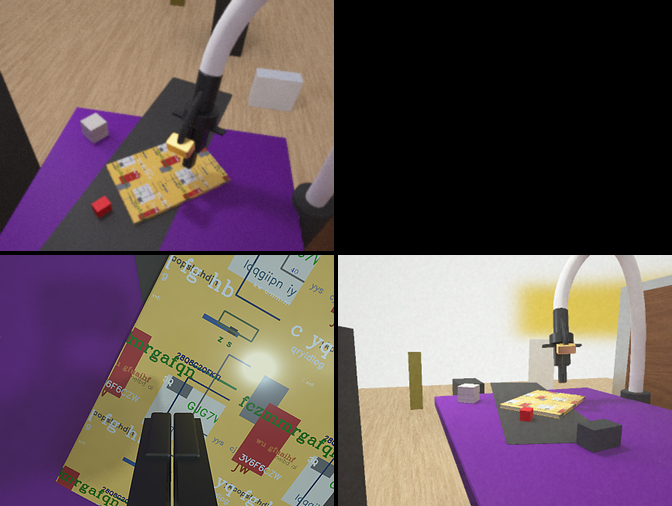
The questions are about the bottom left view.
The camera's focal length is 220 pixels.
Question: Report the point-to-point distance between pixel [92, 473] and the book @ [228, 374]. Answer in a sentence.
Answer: That's roughly 11.4 cm.

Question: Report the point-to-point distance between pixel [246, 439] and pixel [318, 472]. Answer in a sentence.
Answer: That's roughly 5.1 cm.

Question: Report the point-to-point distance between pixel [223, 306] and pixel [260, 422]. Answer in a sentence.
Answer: That's roughly 7.5 cm.

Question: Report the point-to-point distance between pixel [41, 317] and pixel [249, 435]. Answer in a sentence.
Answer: That's roughly 15.8 cm.

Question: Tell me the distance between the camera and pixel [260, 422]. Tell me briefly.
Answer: Roughly 13.8 cm.

